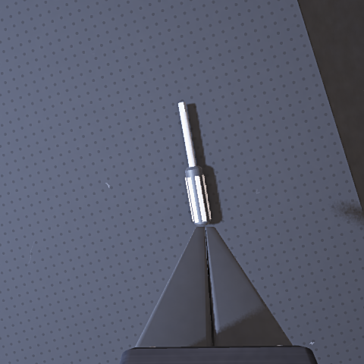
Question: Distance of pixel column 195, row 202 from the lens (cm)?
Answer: roughly 28.5 cm

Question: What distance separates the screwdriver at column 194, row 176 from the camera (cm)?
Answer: roughly 28.3 cm

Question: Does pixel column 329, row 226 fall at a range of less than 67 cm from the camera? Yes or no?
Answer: yes

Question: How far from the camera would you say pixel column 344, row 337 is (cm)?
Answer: roughly 29.4 cm

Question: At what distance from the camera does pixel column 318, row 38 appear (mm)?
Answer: roughly 1007 mm

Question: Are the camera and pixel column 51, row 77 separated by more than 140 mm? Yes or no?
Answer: yes

